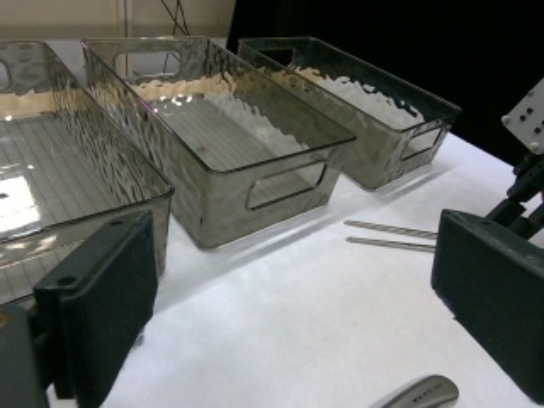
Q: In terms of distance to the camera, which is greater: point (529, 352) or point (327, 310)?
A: Point (327, 310).
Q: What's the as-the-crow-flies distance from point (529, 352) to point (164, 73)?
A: 18.6 inches.
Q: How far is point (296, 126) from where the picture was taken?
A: 15.1 inches.
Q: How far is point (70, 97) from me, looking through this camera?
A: 12.9 inches.
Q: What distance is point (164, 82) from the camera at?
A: 18.3 inches.
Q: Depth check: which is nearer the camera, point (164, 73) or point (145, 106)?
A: Point (145, 106).
